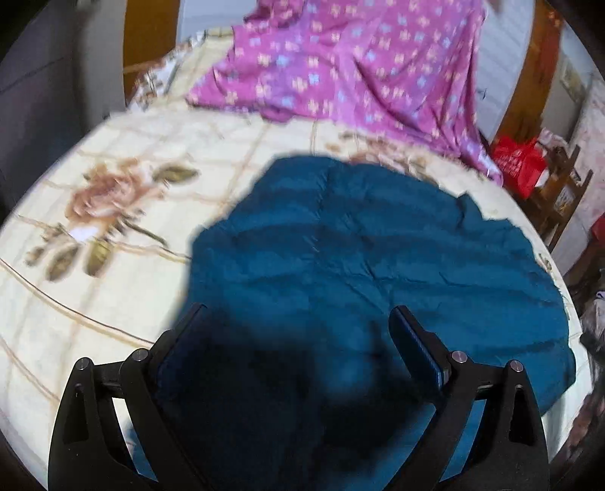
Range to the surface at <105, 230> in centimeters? 21.7 centimetres
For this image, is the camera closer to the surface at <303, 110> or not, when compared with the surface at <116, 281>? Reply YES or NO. NO
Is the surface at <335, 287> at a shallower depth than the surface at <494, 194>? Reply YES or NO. YES
